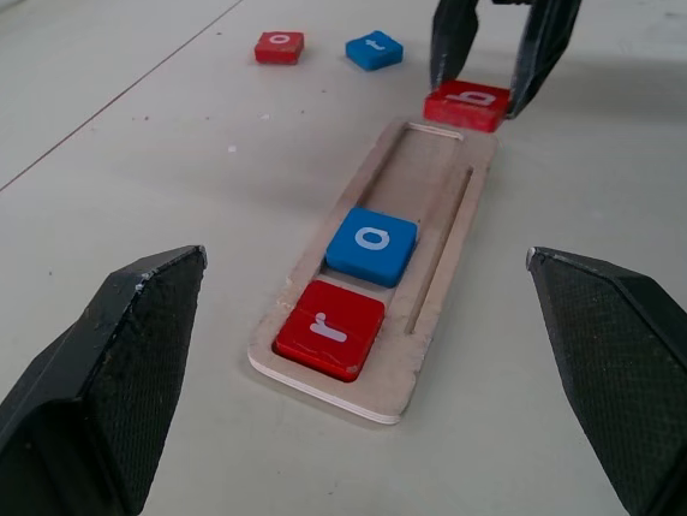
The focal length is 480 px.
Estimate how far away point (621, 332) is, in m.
0.073
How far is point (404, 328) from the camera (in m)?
0.177
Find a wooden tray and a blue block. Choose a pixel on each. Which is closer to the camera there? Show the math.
Wooden tray: at (422, 176), depth ≈ 24.2 cm
Blue block: at (370, 245), depth ≈ 20.0 cm
Depths: 20.0 < 24.2
Answer: blue block
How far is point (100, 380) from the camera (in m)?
0.061
